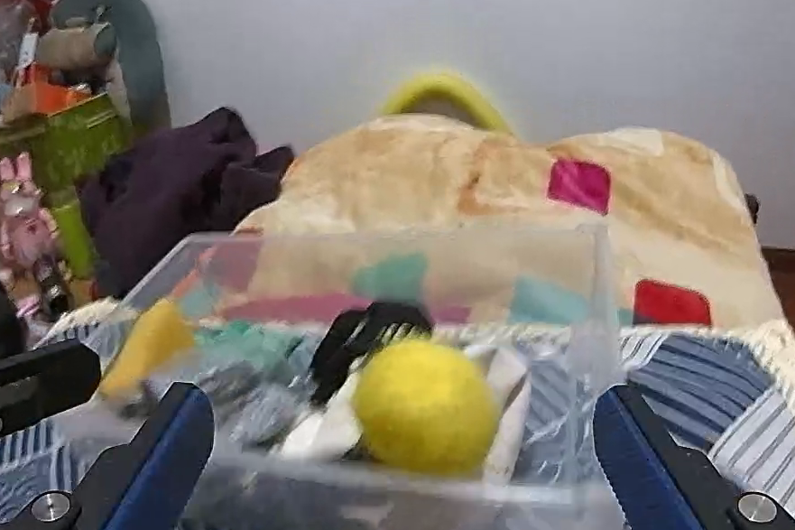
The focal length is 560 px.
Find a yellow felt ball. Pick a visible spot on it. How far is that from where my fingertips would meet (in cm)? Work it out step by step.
Where the fingertips would meet: at (403, 405), depth ≈ 12.9 cm
Yellow felt ball: at (423, 407), depth ≈ 15.7 cm
Ahead = object depth − fingertip depth = 15.7 − 12.9 = 2.8 cm
Right of the fingertips ≈ 0.6 cm
Down from the fingertips ≈ 0.8 cm
Straight-line distance = √(ahead² + right² + down²) = √(2.8² + 0.6² + 0.8²) = 3.0 cm
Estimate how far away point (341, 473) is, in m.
0.169
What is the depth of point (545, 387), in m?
0.281
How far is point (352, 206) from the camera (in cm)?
74.8
